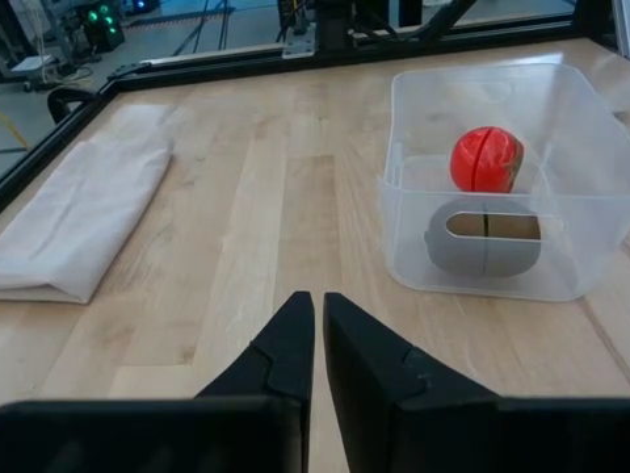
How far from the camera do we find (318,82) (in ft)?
1.997

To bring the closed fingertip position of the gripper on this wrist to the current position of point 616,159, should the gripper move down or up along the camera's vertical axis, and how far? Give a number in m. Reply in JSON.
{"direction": "up", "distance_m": 0.066}

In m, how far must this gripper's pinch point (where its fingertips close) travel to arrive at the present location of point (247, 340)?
0.167

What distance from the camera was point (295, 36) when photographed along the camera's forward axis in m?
0.734

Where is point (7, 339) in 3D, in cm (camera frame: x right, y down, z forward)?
(-21.6, 7.2, 27.9)

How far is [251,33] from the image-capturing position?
3585 millimetres

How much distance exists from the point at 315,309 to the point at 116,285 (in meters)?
0.156

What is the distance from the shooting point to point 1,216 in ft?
1.341

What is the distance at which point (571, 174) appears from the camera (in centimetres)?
33.6

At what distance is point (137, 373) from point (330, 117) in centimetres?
36.5

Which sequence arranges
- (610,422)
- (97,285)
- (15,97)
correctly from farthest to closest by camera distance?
(15,97) > (97,285) > (610,422)

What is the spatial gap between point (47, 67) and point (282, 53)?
3.635 metres

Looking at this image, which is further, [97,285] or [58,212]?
[58,212]

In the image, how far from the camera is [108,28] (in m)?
4.046

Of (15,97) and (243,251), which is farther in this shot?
(15,97)

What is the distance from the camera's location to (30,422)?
0.109ft

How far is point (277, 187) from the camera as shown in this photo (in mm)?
401

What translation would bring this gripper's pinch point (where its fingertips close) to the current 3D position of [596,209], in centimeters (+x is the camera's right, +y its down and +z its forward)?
(13.6, -3.3, 10.8)

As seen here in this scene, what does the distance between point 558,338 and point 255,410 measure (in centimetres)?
25.9

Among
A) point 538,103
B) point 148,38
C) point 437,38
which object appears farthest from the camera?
point 148,38

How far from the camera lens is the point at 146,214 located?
0.386m

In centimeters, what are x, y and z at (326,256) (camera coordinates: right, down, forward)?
(0.8, 1.5, 31.9)

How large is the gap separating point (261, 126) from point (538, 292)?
1.165ft

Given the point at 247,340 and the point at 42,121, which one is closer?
the point at 247,340

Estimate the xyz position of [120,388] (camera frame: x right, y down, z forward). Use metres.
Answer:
(-0.117, 0.091, 0.244)

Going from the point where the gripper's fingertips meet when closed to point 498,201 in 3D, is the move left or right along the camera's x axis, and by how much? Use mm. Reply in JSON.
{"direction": "right", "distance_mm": 93}

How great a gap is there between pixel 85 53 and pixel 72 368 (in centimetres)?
439.6
